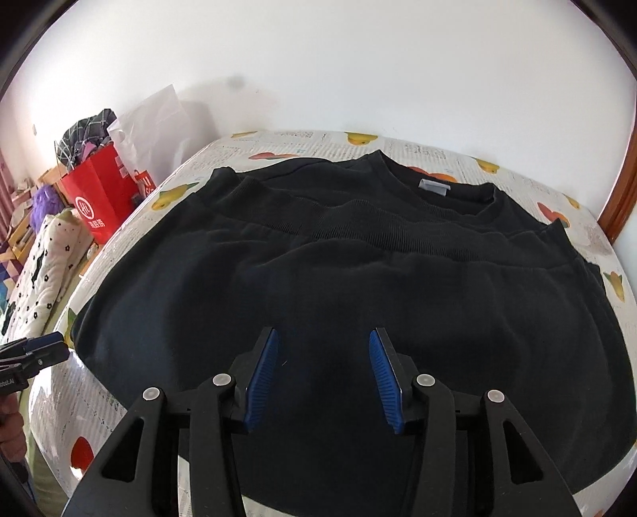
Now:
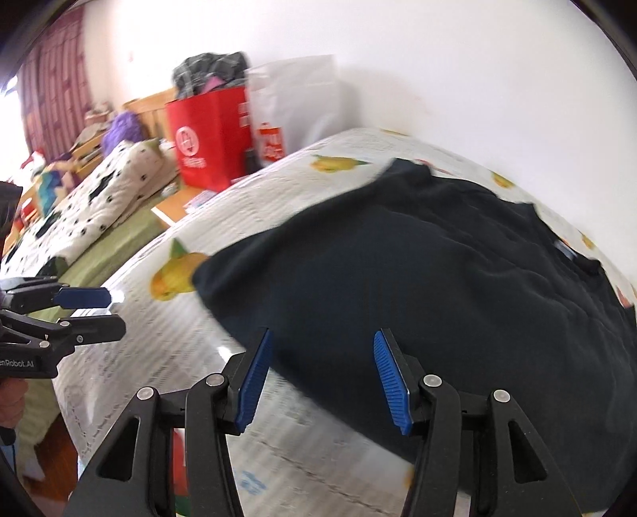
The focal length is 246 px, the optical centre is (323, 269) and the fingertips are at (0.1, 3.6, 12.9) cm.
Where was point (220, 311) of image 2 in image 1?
[96, 369]
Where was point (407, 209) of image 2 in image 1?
[202, 224]
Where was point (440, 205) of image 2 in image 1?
[233, 205]
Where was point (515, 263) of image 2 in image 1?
[318, 235]
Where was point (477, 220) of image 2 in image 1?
[281, 202]
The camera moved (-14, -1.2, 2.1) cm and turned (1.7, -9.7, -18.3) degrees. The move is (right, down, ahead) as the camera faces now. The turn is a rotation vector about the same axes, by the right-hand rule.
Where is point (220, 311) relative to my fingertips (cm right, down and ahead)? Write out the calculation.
Match in image 1: (96, 369)
Lens distortion: too large to triangulate
Depth ≈ 14.6 cm
Right of the camera ≈ -6.6 cm
Down from the camera ≈ 2.7 cm
Offset = (right, down, depth) − fingertips = (-6.6, 2.7, 14.6) − (0.1, 3.6, 12.9) = (-6.7, -0.9, 1.7) cm
Would closing now pinch that exact spot? no
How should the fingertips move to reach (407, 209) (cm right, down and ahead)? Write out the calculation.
Match in image 1: (202, 224)
Lens distortion: too large to triangulate
Depth ≈ 21.1 cm
Right of the camera ≈ 7.6 cm
Down from the camera ≈ -5.5 cm
Offset = (right, down, depth) − fingertips = (7.6, -5.5, 21.1) − (0.1, 3.6, 12.9) = (7.5, -9.1, 8.2) cm
Would closing now pinch that exact spot? no
